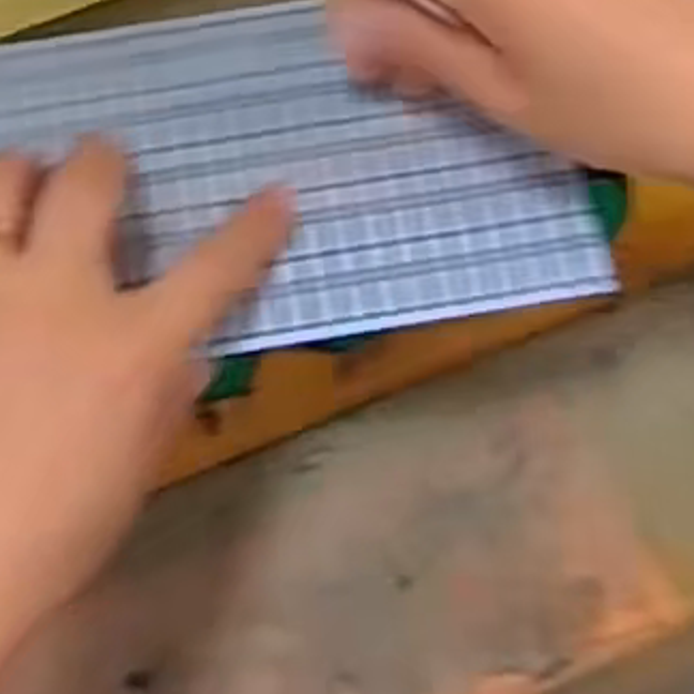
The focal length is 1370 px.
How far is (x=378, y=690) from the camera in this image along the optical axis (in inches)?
16.88

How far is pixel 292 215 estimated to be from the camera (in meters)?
0.394

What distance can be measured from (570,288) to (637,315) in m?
0.104

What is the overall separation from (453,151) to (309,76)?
0.050 m

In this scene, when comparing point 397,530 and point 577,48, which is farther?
point 397,530

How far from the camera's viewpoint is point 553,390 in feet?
1.552

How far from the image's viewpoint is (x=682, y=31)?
13.24 inches

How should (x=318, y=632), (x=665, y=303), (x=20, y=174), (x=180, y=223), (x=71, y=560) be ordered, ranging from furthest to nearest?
(x=665, y=303), (x=318, y=632), (x=180, y=223), (x=20, y=174), (x=71, y=560)

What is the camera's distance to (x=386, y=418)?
46.6 cm

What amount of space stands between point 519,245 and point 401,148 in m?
0.047

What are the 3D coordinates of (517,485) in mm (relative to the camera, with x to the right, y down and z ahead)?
(56, 45, 460)

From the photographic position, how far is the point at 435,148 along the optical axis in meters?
0.409

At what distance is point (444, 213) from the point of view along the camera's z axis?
400 mm

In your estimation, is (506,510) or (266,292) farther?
(506,510)

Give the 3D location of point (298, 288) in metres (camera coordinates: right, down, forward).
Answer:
(-0.014, -0.017, 0.387)

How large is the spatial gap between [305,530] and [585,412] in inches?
4.06

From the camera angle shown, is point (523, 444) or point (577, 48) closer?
point (577, 48)

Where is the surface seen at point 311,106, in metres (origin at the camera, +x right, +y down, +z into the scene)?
(-0.011, -0.073, 0.412)

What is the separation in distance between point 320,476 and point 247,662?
2.54 inches

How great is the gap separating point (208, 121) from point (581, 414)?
0.533 feet

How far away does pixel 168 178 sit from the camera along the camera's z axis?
1.313ft

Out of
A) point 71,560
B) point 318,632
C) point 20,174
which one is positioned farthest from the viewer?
point 318,632

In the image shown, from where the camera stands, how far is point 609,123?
34.2cm
